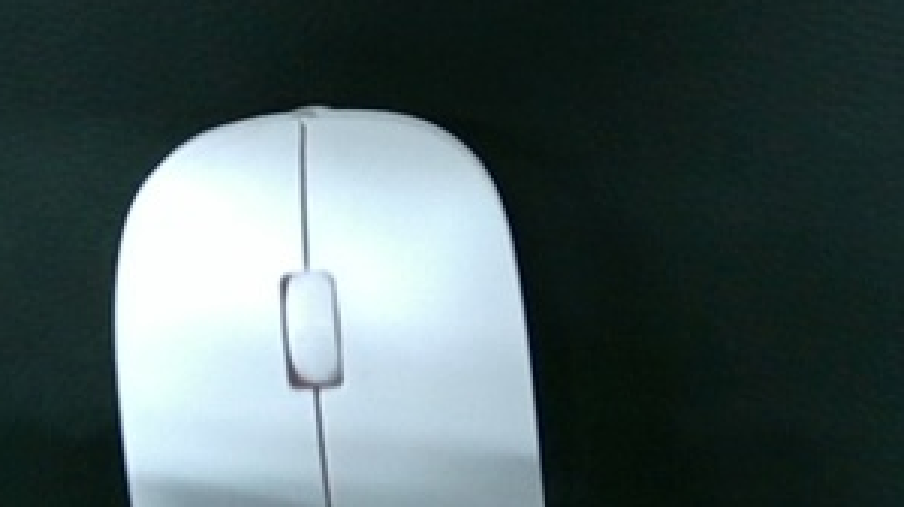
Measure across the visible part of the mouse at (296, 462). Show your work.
Real size ~ 5.5 cm
Endpoints: (127, 479), (537, 438)
Size in the image = sqrt((537 - 127)**2 + (479 - 438)**2) = 412 px
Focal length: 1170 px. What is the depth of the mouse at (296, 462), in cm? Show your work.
Depth = focal length * real size / size in the image = 1170 * 5.5 / 412 = 15.6 cm
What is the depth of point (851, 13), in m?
0.154
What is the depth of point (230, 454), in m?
0.153
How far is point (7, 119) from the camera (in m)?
0.164
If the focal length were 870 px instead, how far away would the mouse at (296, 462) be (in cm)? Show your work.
Depth = focal length * real size / size in the image = 870 * 5.5 / 412 = 11.6 cm
